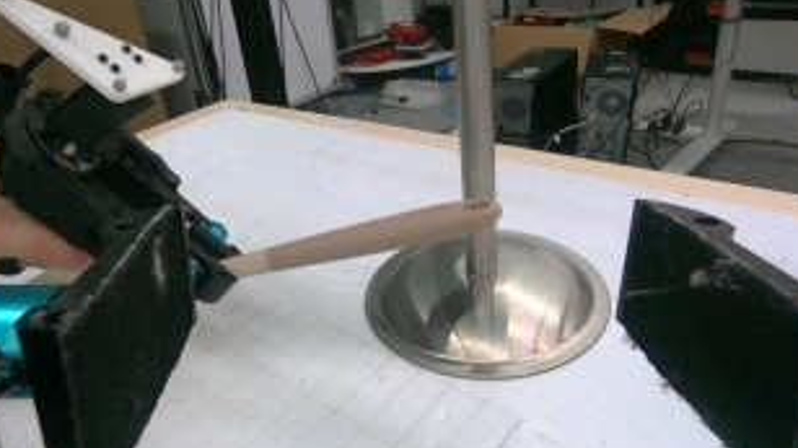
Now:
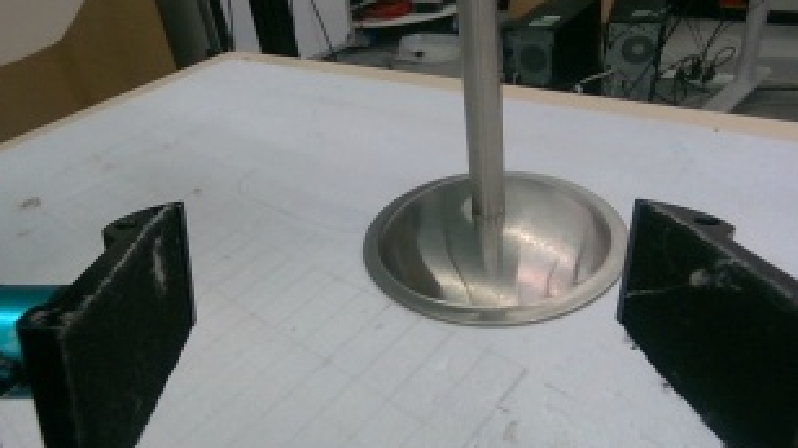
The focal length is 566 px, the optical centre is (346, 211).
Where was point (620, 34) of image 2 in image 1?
[595, 88]
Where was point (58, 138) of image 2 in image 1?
hidden
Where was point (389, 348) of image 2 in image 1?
[393, 399]
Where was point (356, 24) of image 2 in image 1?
[342, 69]
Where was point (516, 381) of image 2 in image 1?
[511, 432]
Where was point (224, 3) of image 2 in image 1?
[216, 48]
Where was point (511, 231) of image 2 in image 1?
[502, 289]
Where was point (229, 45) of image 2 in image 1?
[220, 90]
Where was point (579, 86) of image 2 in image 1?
[557, 136]
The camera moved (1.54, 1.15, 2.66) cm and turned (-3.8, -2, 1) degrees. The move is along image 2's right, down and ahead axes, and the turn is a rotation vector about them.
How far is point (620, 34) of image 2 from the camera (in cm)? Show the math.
In image 1: (595, 88)
Lens distortion: small
Without the rotation = (595, 88) rotated by (3.8, 2, -1) degrees = (621, 41)
Parallax in y = 41 - 34 = 7 px, too small to triangulate
Depth ≈ 160.0 cm
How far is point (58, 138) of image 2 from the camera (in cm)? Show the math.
In image 1: hidden, so can't triangulate
Depth ≈ 61.9 cm
